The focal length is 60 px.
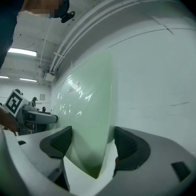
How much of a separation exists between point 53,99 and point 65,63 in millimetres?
2468

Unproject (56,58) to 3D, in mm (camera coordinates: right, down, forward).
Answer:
(-1532, -1518, 1619)

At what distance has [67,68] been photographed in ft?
6.32

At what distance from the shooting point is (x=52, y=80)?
9.855 ft

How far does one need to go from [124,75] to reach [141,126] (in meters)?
0.66

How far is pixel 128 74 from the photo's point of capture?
0.68 meters

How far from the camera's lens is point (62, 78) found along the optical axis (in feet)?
7.28

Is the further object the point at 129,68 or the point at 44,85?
the point at 44,85

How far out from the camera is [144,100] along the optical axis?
566 millimetres

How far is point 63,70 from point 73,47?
3.800 feet

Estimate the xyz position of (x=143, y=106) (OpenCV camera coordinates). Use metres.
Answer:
(0.516, 0.096, 0.567)

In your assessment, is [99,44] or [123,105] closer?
[123,105]

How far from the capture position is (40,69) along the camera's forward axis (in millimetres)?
2008

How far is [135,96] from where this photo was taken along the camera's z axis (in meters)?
0.63

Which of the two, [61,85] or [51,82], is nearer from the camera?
[61,85]

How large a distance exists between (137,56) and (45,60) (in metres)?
3.38

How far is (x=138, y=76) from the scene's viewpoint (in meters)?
0.61

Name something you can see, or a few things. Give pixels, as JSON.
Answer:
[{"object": "folder", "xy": [87, 114]}]
